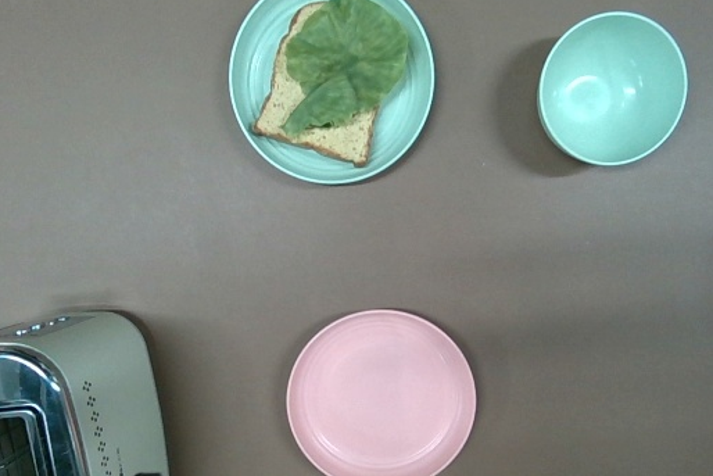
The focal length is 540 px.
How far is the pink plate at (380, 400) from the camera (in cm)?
57.4
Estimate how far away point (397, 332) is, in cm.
57.1
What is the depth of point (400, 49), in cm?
50.9
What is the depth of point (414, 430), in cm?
58.6
